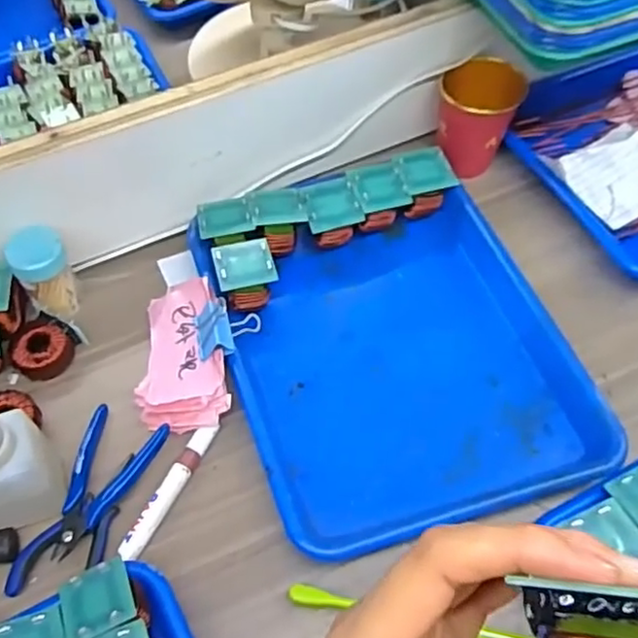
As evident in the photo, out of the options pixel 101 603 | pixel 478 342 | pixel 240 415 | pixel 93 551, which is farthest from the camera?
pixel 478 342

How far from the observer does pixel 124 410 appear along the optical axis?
20.05 inches

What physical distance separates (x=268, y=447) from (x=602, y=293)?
1.071 feet

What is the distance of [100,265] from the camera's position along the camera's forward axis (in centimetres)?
57.4

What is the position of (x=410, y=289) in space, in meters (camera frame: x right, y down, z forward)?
(0.078, -0.024, 0.584)

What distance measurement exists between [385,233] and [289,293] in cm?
10.6

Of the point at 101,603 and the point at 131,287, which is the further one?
the point at 131,287

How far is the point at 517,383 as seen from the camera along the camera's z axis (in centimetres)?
52.3

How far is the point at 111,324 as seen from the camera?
55.3 centimetres

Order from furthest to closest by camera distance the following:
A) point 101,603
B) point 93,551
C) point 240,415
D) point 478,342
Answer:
point 478,342, point 240,415, point 93,551, point 101,603

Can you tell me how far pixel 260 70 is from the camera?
1.763 ft

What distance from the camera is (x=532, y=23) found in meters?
0.505

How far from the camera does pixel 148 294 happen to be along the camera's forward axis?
1.870 ft

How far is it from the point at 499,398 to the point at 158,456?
0.267 metres

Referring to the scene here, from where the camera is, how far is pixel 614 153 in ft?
1.926

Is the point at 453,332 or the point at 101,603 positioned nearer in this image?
the point at 101,603

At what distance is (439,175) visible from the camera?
0.596m

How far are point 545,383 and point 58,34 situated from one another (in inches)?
24.50

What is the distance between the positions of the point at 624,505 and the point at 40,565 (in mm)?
394

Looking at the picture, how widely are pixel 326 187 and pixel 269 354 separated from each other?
0.508 feet

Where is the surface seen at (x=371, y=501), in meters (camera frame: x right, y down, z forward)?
(0.037, 0.131, 0.458)

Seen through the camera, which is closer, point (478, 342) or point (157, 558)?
point (157, 558)

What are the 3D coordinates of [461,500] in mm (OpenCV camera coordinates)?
(98, 127, 453)
